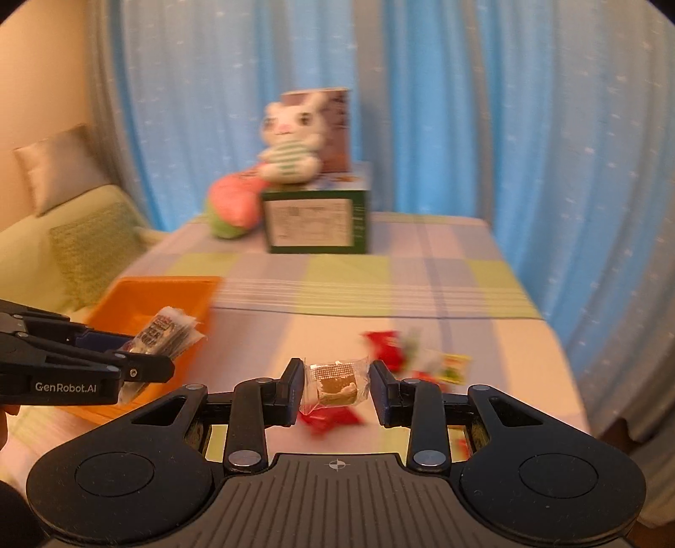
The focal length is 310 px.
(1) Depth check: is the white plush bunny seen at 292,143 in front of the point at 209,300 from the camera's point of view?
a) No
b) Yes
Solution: a)
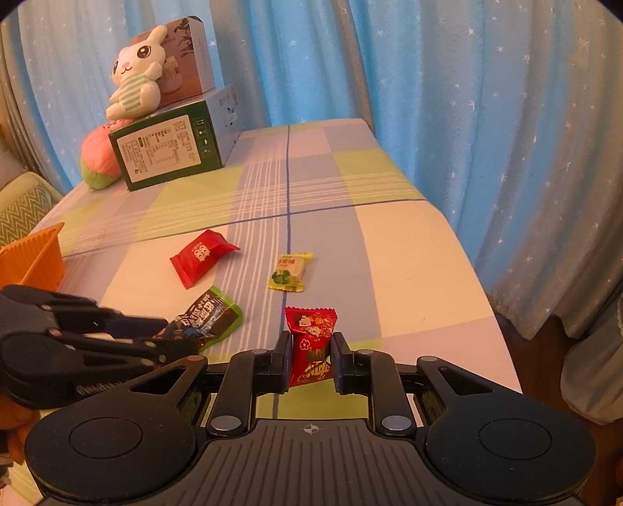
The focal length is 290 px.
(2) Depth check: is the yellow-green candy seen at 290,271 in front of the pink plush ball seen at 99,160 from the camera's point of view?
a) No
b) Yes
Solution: b)
